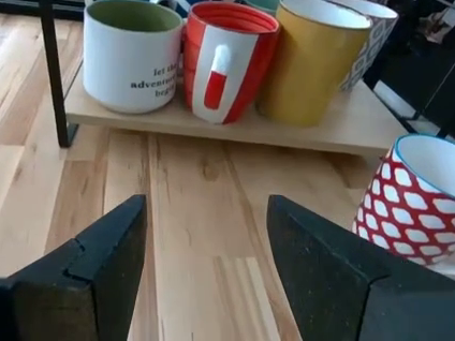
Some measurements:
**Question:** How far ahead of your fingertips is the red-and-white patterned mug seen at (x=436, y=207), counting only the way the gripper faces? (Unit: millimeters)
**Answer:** That'd be 122 mm.

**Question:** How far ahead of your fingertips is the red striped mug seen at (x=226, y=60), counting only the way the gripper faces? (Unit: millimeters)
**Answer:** That'd be 209 mm.

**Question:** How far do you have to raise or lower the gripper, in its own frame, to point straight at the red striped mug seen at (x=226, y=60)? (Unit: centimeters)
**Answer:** For the arm to point straight at the red striped mug seen at (x=226, y=60), its up/down shift in the end effector's frame is 2.7 cm up.

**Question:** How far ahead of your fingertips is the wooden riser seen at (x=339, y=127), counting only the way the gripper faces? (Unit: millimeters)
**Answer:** That'd be 296 mm.

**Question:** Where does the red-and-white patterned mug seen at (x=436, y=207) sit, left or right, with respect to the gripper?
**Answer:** Confirmed: right.

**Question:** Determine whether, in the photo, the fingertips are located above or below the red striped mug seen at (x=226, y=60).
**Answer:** In the photo, the fingertips are below the red striped mug seen at (x=226, y=60).

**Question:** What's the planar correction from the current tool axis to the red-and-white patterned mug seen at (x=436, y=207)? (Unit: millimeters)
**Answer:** It's 173 mm to the right and 67 mm down.

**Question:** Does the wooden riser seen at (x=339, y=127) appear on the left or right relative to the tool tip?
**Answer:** Right, no doubt.

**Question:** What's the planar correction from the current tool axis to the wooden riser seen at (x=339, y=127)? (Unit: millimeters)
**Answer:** The in-plane displacement from the gripper axis to the wooden riser seen at (x=339, y=127) amounts to 176 mm to the right and 57 mm down.

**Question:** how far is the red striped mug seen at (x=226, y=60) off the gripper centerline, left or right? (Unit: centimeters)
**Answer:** I'd say 2.9 cm to the right.

